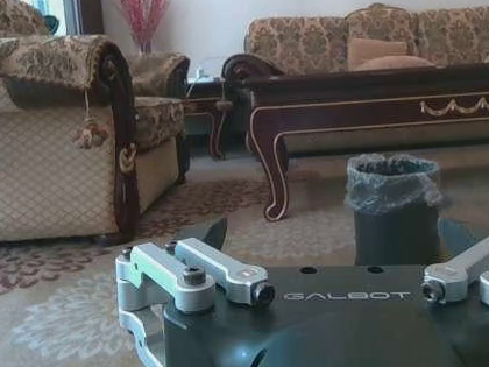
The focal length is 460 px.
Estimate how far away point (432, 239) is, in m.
1.120
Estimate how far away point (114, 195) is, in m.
1.457
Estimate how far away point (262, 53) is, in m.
3.396
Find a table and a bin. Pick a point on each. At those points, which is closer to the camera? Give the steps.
Table: at (459, 86), depth: about 164.9 cm
Bin: at (395, 207), depth: about 108.3 cm
Comparison: 108.3 < 164.9
Answer: bin
